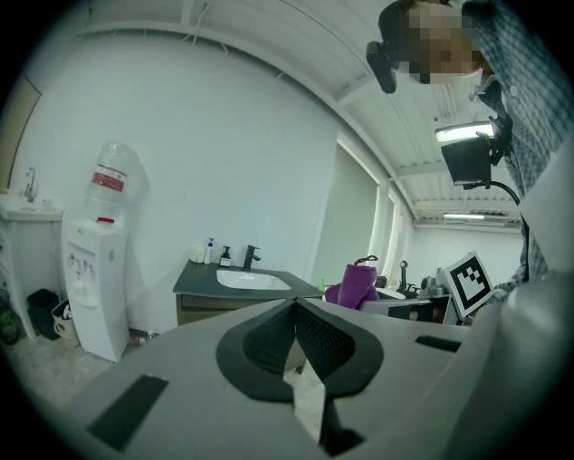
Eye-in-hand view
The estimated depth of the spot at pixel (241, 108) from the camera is 913 mm.
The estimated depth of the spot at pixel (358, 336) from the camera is 54 mm.
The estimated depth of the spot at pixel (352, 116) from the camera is 1531 mm.
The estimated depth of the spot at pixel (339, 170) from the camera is 1740 mm.
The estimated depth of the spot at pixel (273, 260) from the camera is 1157 mm.
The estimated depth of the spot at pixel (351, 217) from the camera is 1918 mm.
